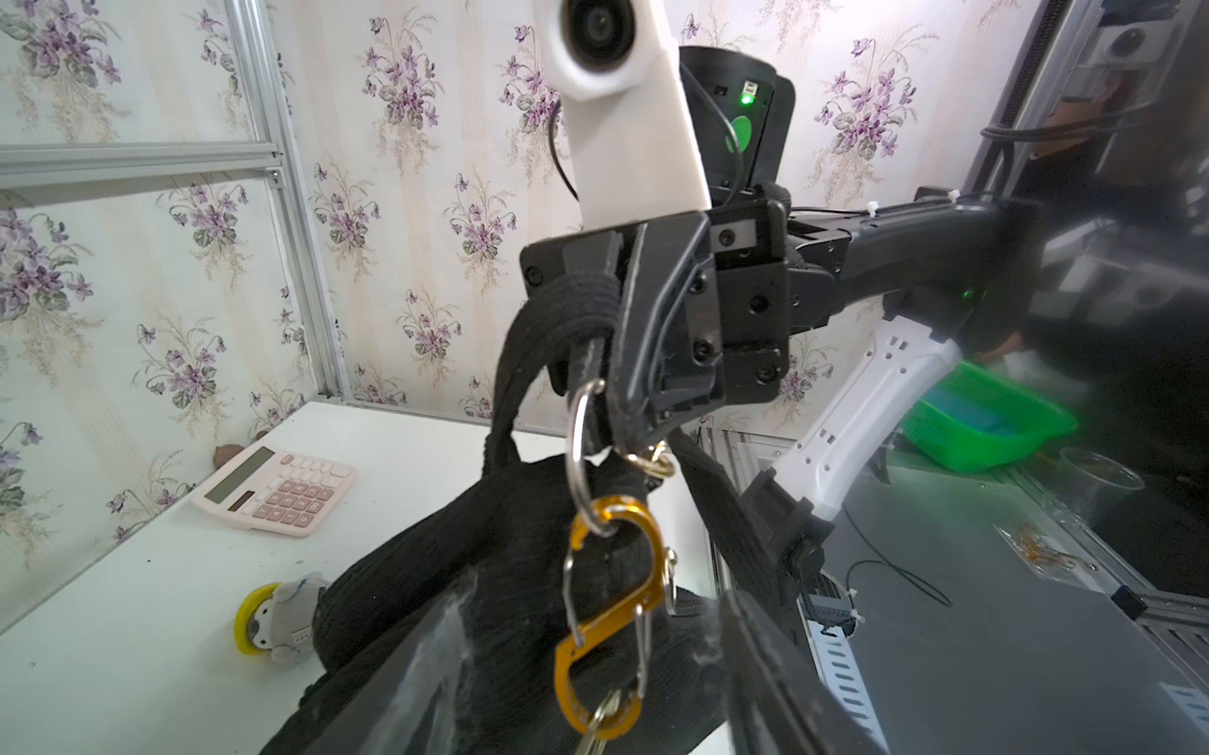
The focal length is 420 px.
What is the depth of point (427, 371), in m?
0.837
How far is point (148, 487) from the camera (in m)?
0.552
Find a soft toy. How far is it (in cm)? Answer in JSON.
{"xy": [274, 615], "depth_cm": 38.7}
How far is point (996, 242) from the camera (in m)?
0.333
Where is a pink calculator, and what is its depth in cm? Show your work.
Pixel: (274, 491)
Endpoints: (216, 473), (332, 509)
Size in the image = sqrt((332 - 216)^2 + (509 - 473)^2) = 121 px
Real size ≈ 15.3 cm
Depth = focal length * real size / size in the image = 420 * 15.3 / 121 = 53.1 cm
